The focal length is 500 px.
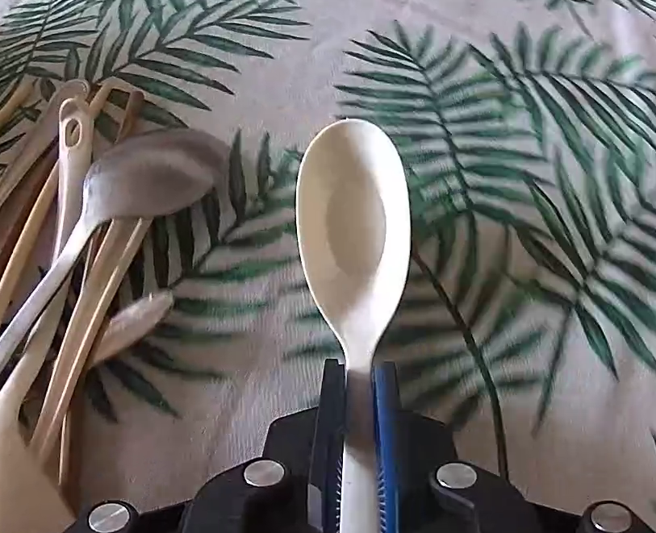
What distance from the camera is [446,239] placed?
0.491 feet

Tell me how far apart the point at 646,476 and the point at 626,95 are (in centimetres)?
15.8

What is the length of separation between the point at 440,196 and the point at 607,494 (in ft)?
0.349

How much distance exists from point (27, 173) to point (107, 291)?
7.0 cm

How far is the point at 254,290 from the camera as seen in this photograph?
14.2 centimetres

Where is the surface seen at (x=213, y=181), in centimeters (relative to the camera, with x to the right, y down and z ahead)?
(-3.8, -2.8, 15.8)

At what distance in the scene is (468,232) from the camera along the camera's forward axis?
15.1 centimetres

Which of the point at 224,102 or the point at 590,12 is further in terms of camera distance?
the point at 590,12

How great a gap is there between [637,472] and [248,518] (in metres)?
0.115

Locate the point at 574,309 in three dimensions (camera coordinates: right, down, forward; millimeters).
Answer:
(75, 13, 139)

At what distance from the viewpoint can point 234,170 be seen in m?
0.160

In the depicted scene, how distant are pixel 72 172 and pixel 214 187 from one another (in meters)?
0.051

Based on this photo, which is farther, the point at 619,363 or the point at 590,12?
the point at 590,12

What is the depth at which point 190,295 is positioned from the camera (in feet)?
0.464

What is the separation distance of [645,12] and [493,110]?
6.03 inches

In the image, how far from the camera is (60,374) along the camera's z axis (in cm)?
11.9

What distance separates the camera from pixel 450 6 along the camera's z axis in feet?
0.666

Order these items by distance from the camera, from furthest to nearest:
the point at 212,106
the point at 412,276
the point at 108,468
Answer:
the point at 212,106 > the point at 412,276 > the point at 108,468

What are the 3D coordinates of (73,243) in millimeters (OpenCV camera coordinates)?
(-78, -7, 137)

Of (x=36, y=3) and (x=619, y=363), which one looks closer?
(x=619, y=363)

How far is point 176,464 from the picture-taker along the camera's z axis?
12.1 centimetres

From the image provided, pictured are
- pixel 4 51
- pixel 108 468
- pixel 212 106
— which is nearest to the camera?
pixel 108 468

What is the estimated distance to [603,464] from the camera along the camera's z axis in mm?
118
